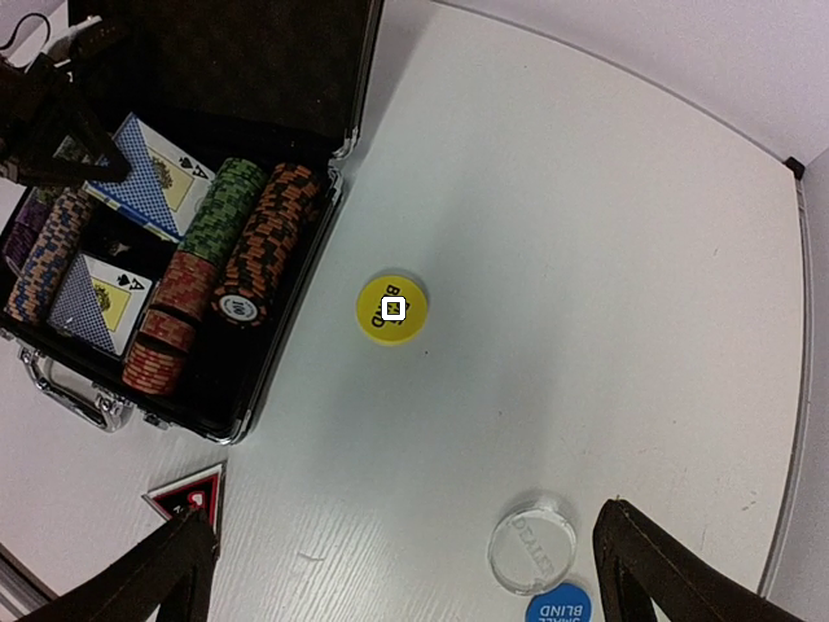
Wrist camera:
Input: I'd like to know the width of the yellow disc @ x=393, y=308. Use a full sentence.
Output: In reality, the yellow disc @ x=393, y=308 is 49 millimeters wide.
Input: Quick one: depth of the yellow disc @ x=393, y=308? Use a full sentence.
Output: The distance from the camera to the yellow disc @ x=393, y=308 comes out to 314 millimeters.
